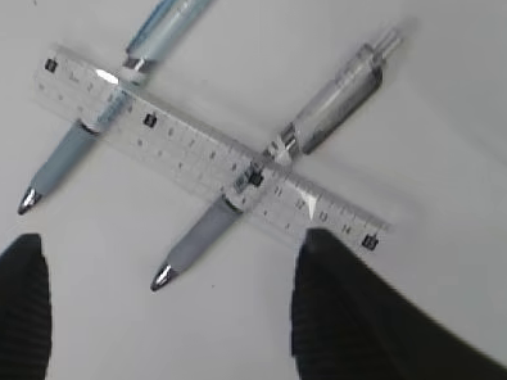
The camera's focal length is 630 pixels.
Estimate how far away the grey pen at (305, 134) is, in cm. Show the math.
True size ≈ 14.7 cm
Opposite edges: (160, 288), (404, 31)
Size in the image = √((404 - 160)² + (288 - 31)²) = 354 px
Depth = focal length × true size / size in the image = 630 × 14.7 / 354 = 26.2 cm
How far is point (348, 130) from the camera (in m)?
0.253
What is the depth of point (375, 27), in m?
0.246
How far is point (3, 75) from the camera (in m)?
0.289
